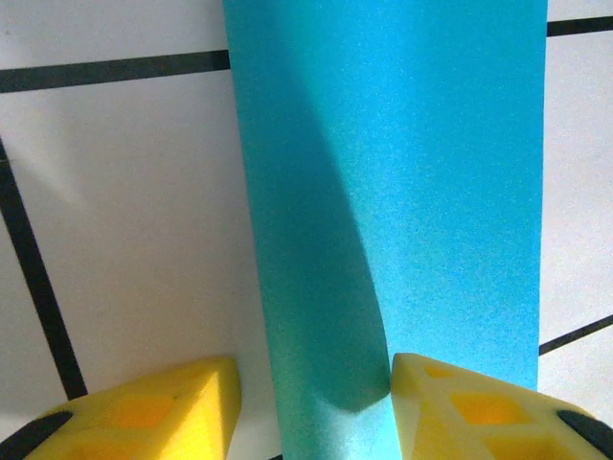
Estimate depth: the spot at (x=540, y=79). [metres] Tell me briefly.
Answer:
Depth: 0.107 m.
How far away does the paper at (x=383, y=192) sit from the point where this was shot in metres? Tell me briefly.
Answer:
Depth: 0.094 m.
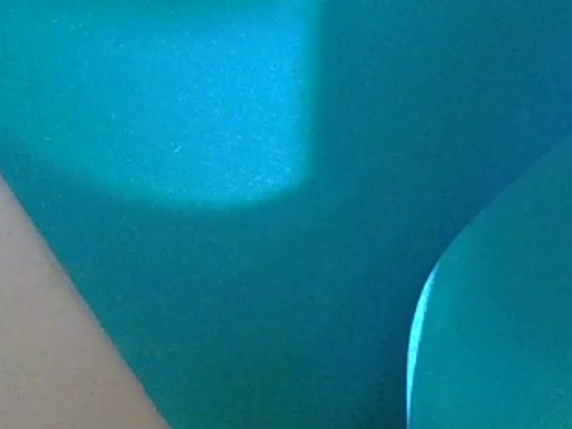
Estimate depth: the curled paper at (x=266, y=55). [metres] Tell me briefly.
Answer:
Depth: 0.093 m.
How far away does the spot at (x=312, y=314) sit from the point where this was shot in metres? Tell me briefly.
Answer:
Depth: 0.092 m.
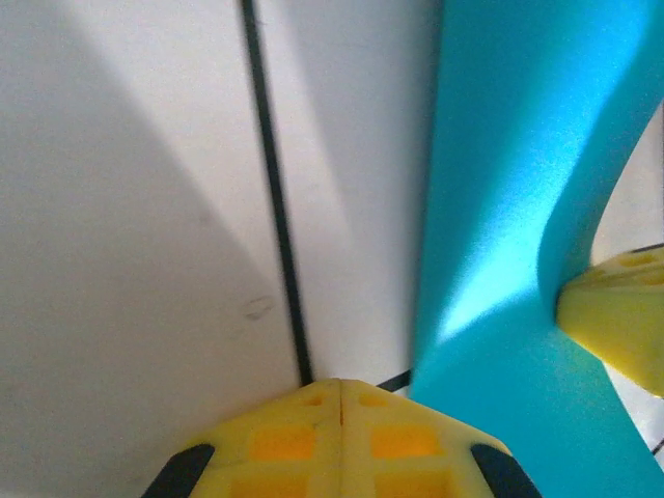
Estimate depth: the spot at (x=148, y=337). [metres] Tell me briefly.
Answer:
Depth: 0.073 m.
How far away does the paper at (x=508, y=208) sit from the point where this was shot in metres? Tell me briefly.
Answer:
Depth: 0.123 m.
